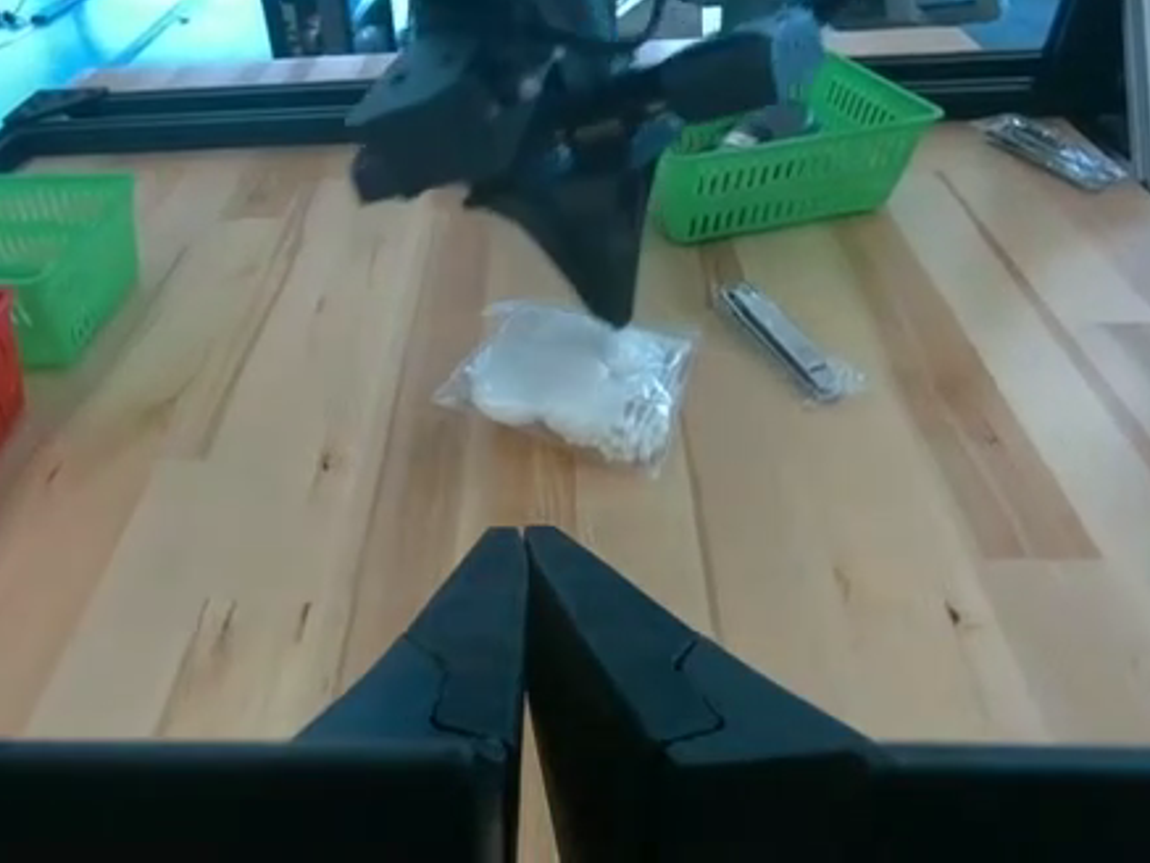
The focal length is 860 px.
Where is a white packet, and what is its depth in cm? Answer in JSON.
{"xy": [569, 377], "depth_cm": 34.2}
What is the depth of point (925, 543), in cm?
29.8
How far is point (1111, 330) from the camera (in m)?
0.379
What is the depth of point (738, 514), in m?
0.315
